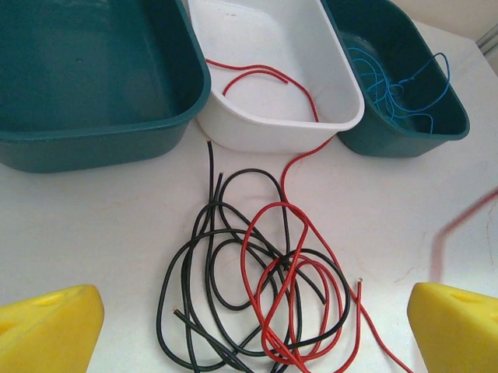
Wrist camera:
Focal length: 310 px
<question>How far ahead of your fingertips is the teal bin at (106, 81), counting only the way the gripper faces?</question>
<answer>21.2 cm</answer>
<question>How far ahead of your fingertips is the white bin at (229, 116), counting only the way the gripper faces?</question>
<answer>17.3 cm</answer>
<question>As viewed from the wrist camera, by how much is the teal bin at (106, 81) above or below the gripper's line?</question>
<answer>3.9 cm up</answer>
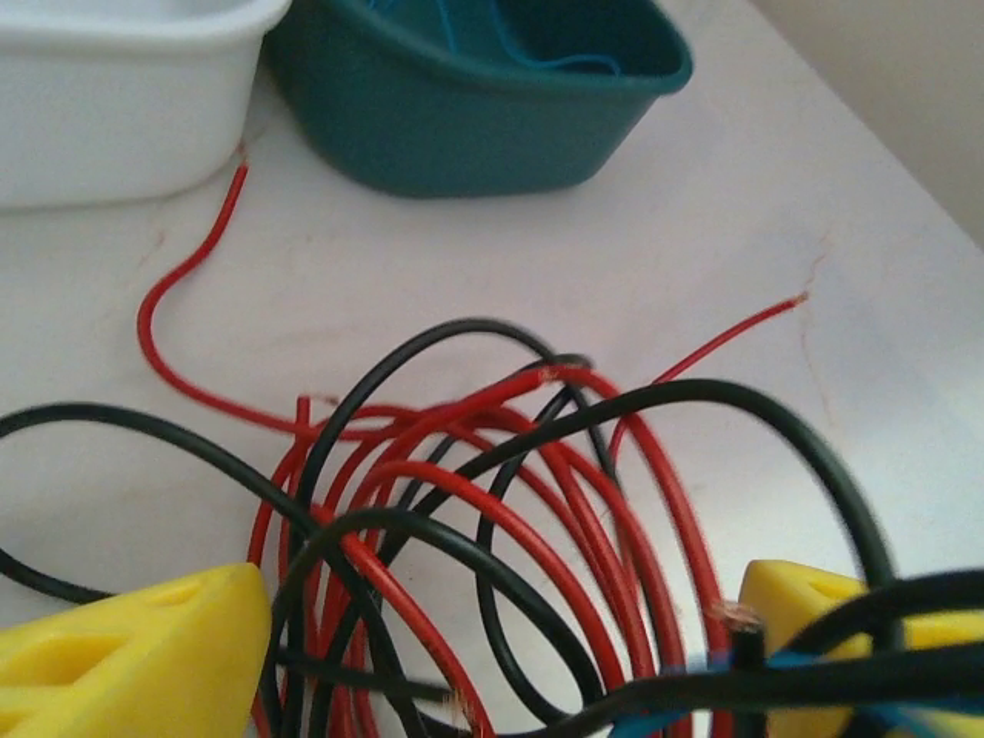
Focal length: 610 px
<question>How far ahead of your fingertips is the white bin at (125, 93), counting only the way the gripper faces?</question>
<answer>8.1 cm</answer>
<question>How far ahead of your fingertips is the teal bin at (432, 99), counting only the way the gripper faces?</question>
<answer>13.3 cm</answer>
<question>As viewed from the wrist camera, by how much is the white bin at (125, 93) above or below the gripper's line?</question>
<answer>6.9 cm up</answer>
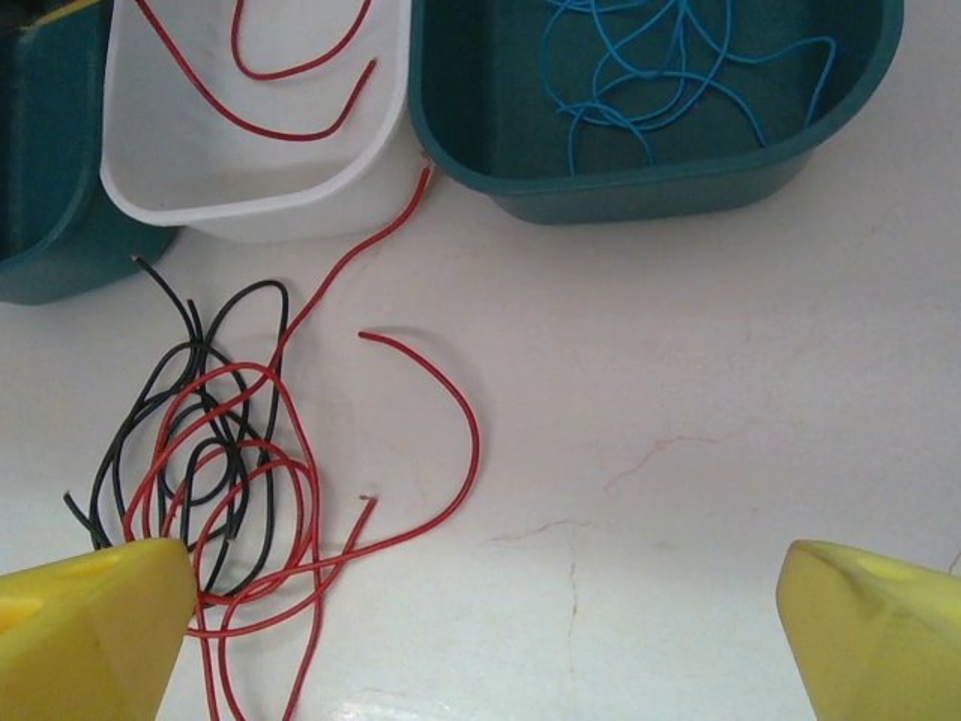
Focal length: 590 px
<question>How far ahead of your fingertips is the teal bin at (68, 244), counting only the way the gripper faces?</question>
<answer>20.6 cm</answer>
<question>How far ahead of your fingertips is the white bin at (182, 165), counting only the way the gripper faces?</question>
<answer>26.2 cm</answer>
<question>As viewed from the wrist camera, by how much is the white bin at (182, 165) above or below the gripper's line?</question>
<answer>2.4 cm up</answer>
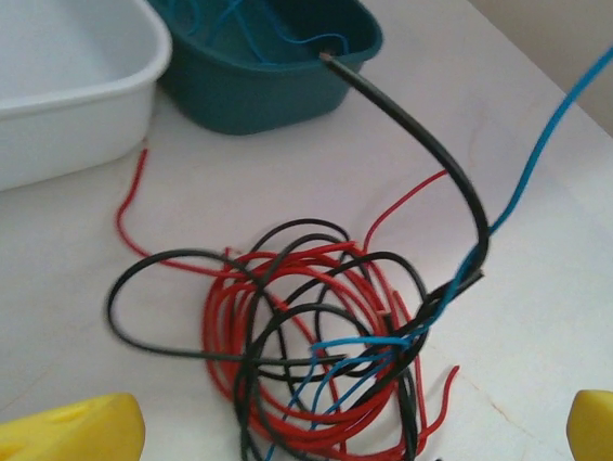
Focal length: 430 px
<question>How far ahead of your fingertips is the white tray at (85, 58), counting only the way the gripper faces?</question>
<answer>23.6 cm</answer>
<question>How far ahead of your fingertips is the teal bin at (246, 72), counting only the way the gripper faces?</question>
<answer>19.3 cm</answer>
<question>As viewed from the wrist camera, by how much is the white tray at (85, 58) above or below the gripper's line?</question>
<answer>6.9 cm up</answer>
